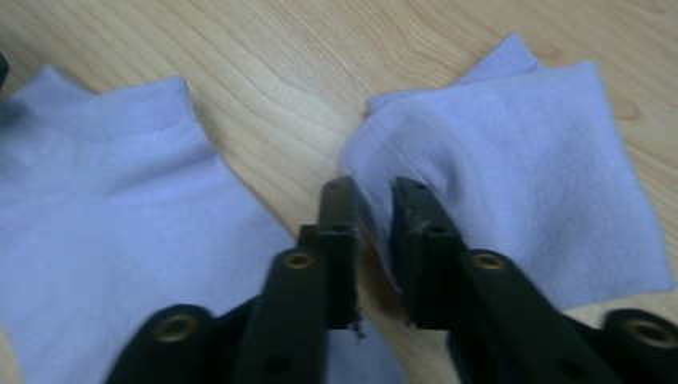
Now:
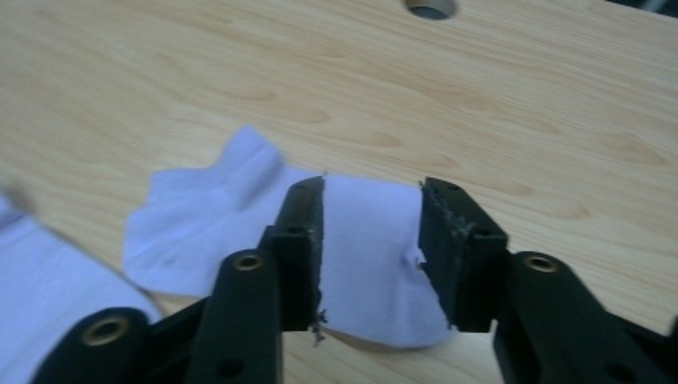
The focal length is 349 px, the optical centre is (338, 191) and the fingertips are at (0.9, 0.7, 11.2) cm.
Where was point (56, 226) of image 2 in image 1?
[251, 180]
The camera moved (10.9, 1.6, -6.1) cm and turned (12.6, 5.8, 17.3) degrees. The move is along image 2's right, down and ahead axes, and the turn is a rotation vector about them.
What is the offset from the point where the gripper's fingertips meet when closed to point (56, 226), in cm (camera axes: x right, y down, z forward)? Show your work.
Same point in image 1: (251, 180)
Lens distortion: small
Corrected for the turn = (251, 180) rotated by (-12.6, -5.8, -17.3) degrees = (223, 291)
Parallax in x = 223 − 56 = 167 px
Pixels from centre = 223 − 338 = -115 px
Depth = (focal length × move right − pixels from centre × move ahead) ÷ parallax = (349 × 10.9 − (-115) × (-6.1)) ÷ 167 = (3804.1 − 701.5) ÷ 167 = 3102.6 ÷ 167 = 18.6 cm
Right of the camera ≈ -15.2 cm
Down from the camera ≈ 1.9 cm
From the fingertips = (right, down, depth) − fingertips = (-15.2, 1.9, 18.6) − (0.9, 0.7, 11.2) = (-16.1, 1.2, 7.4) cm
Is that point where the fingertips would close? no
